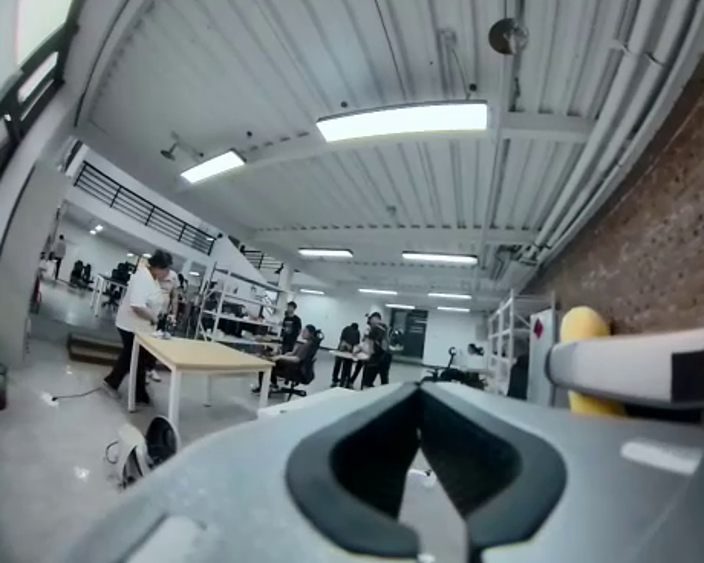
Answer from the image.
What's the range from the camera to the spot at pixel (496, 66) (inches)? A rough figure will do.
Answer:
33 in from the camera.
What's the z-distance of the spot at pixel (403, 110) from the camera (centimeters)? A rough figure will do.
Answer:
Close to 108 cm.
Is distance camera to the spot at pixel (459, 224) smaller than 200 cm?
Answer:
no
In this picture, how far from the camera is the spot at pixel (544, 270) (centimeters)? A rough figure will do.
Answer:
Maybe 264 cm.
